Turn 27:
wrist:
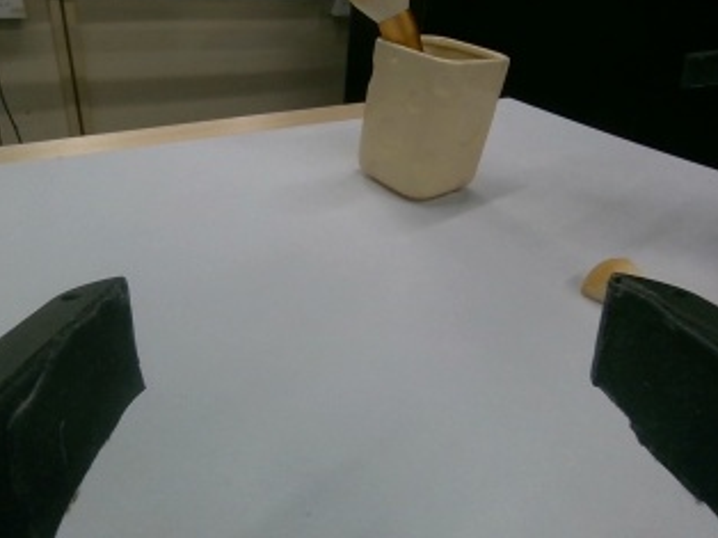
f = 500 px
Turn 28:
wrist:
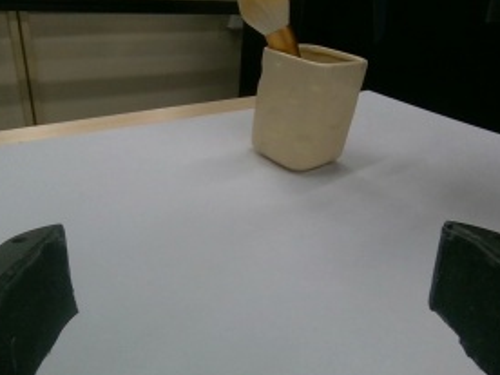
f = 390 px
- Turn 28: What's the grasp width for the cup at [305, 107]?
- 9.9cm
